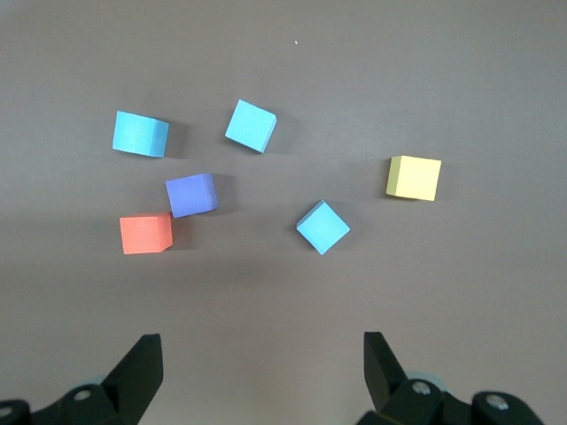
If you crop this photo a little at a time from the top edge, which of the blue cube @ (x=191, y=194) or the blue block @ (x=251, y=126) gets cut off first? the blue block
Sorting by position in the frame with the highest in the image listed first, which of the blue cube @ (x=191, y=194) or the blue block @ (x=251, y=126) comes first? the blue block
